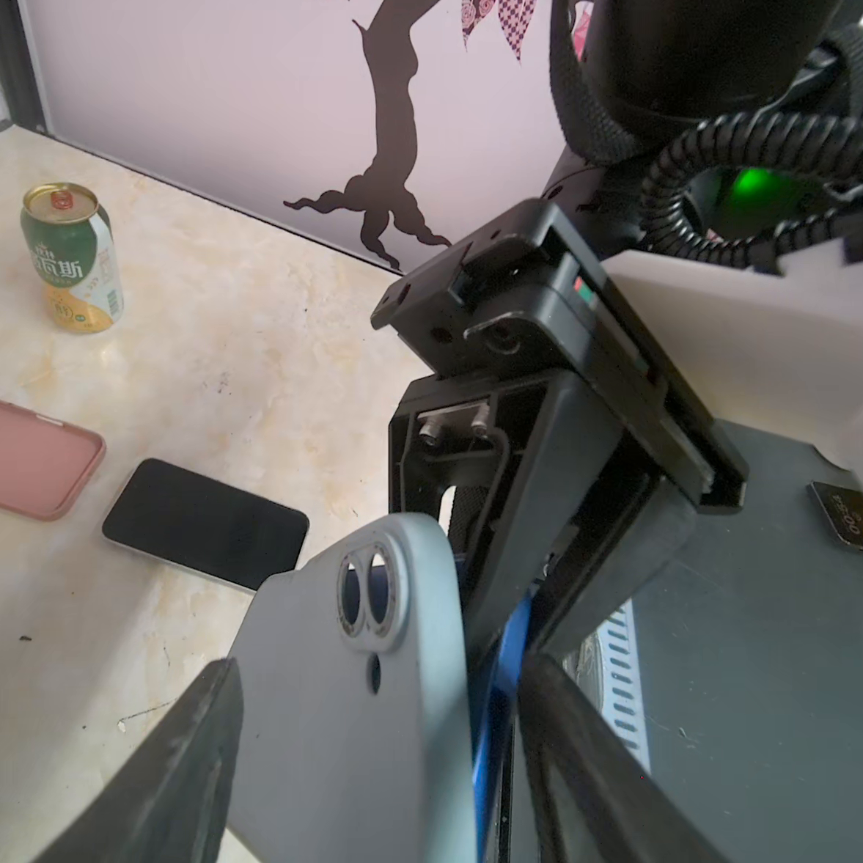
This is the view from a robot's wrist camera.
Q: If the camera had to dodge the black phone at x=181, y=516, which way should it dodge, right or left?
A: right
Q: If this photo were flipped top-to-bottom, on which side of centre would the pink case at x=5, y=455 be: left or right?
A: left
